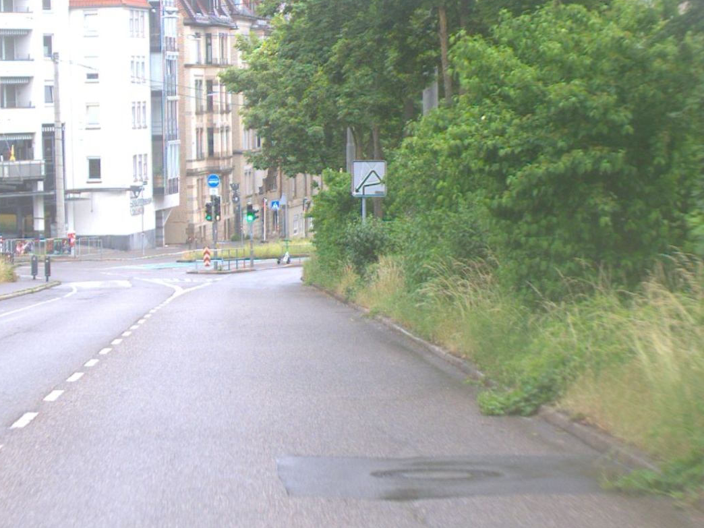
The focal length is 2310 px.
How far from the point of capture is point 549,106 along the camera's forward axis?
2370 centimetres

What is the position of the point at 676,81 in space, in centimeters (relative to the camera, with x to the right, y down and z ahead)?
(310, -174, 2231)

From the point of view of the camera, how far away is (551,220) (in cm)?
2351

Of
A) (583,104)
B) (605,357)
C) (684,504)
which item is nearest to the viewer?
(684,504)

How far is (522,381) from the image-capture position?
2189 centimetres

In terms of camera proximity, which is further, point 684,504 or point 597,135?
point 597,135

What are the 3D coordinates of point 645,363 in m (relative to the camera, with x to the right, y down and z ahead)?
(2.19, 0.74, 17.41)

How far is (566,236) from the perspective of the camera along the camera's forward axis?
23223 millimetres

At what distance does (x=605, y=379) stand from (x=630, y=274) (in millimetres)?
4901

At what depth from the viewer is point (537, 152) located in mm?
22984

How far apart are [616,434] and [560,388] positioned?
311 cm

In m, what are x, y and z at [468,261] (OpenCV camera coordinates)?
(1.55, -0.03, 30.88)

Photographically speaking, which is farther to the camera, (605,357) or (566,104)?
(566,104)

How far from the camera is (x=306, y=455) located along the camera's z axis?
15.8m

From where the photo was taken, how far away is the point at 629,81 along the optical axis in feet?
74.7

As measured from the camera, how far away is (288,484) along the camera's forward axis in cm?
1419

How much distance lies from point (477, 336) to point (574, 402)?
8.88 metres

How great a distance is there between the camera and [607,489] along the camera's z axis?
45.0 ft

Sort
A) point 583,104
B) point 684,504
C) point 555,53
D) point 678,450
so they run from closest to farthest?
point 684,504, point 678,450, point 583,104, point 555,53

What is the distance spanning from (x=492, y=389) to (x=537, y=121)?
263cm

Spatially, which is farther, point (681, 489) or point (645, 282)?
point (645, 282)

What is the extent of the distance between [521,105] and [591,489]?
32.3 feet

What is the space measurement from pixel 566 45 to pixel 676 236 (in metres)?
2.17
